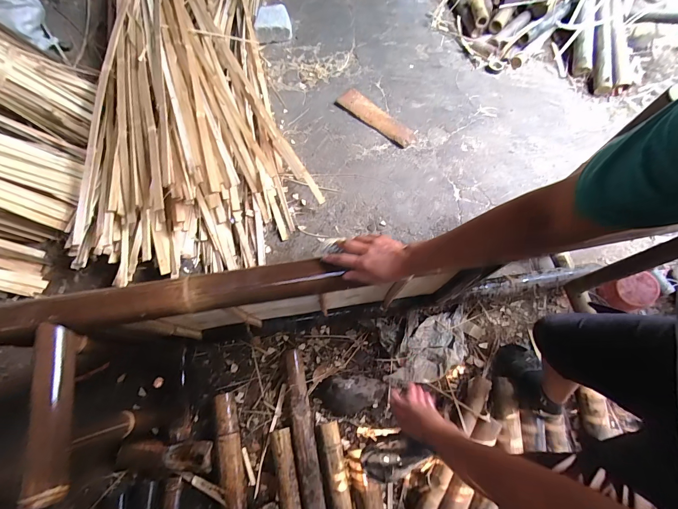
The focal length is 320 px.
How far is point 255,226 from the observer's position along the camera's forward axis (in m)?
1.36

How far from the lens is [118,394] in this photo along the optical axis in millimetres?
1131

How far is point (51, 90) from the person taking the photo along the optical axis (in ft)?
4.45

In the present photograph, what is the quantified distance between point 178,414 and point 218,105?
4.131ft

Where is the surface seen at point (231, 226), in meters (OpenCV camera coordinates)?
(-0.439, -0.116, 1.318)

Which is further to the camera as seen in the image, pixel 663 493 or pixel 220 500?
pixel 220 500

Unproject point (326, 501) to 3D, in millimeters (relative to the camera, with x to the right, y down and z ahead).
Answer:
(-38, 743, 973)

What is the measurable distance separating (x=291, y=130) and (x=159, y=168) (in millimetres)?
682

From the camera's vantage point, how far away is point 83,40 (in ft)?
6.06

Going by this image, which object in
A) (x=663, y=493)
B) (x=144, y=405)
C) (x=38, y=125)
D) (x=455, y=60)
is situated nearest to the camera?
(x=663, y=493)

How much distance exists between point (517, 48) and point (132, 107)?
2038 mm

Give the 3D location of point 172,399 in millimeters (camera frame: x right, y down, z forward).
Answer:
(-606, 528, 1173)

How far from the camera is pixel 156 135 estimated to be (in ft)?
4.01

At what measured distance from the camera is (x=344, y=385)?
1.04 metres

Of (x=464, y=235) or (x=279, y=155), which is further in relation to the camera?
(x=279, y=155)

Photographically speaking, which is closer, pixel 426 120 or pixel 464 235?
pixel 464 235

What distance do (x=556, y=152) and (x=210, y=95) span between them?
1661 mm

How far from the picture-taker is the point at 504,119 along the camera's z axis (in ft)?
5.45

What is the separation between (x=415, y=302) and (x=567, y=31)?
74.05 inches

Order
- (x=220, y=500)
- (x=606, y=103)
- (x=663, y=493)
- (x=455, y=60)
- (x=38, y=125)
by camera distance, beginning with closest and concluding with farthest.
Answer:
(x=663, y=493), (x=220, y=500), (x=38, y=125), (x=606, y=103), (x=455, y=60)

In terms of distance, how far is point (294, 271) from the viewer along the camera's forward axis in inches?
25.84

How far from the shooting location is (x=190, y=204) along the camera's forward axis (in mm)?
1223

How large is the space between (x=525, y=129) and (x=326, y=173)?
3.419 feet
